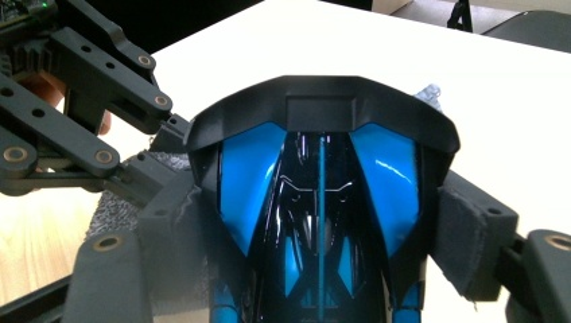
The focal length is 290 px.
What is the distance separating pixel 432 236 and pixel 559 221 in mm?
184

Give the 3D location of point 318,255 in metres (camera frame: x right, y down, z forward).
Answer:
(0.008, 0.024, 0.074)

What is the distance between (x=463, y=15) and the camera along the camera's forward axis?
751 millimetres

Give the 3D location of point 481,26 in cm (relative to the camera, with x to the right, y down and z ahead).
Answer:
(83.7, -57.5, 123.7)

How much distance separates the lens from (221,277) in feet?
0.24

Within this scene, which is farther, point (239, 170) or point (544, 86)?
point (544, 86)

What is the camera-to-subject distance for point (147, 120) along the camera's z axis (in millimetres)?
130

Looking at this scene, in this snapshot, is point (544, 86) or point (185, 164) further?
point (544, 86)

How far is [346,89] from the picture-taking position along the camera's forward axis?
7.2 centimetres

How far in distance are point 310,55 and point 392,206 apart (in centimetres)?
35.6

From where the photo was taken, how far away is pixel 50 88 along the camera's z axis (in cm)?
13.8

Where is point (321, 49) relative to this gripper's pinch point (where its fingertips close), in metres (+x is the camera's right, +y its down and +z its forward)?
(0.041, -0.160, 0.289)

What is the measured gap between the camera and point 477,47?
13.43 inches

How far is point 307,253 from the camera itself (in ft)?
0.24

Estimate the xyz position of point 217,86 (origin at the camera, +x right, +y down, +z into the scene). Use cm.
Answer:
(-8.8, -9.7, 38.1)

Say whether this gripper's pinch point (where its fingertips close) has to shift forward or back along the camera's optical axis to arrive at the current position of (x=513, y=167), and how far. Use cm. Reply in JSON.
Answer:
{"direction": "forward", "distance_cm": 11.2}

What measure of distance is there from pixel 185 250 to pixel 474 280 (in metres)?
0.06

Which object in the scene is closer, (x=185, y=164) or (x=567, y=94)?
(x=185, y=164)

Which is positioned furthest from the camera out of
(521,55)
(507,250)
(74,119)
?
(521,55)

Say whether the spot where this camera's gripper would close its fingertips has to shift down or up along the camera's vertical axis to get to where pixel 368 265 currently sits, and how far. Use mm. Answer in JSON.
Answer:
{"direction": "down", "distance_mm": 20}

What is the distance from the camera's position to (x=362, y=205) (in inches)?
2.94

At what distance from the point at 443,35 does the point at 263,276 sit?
1.344ft

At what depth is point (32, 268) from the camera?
23.9cm

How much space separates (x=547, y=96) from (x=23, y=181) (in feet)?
1.23

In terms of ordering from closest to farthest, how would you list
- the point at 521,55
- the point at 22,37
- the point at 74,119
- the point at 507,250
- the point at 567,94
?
1. the point at 507,250
2. the point at 22,37
3. the point at 74,119
4. the point at 567,94
5. the point at 521,55

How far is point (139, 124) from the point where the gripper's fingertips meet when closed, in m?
0.08
